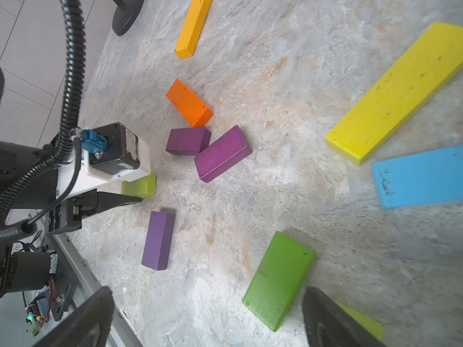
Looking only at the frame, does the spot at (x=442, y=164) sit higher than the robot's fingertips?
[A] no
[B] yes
[B] yes

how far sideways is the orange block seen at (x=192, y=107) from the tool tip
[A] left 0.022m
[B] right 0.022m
[A] left 0.022m

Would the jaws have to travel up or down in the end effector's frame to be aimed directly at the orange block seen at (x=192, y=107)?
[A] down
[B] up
[B] up

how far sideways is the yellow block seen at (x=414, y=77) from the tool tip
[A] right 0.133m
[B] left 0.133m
[A] right 0.133m

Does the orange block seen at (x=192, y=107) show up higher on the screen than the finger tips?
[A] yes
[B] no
[A] yes

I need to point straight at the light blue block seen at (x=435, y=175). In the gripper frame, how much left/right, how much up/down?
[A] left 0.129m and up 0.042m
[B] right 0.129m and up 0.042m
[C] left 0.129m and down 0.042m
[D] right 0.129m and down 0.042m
[B] right 0.129m and up 0.042m

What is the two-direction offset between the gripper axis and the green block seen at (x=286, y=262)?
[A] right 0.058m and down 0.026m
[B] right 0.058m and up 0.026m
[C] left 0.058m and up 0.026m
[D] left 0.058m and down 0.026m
[A] right 0.058m and down 0.026m

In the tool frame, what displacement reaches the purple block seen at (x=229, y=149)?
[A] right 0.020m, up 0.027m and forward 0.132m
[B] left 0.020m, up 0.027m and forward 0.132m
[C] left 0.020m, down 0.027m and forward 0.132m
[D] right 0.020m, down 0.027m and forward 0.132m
[A] right 0.020m, up 0.027m and forward 0.132m

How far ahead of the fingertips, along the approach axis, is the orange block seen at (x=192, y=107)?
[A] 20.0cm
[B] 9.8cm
[A] 20.0cm

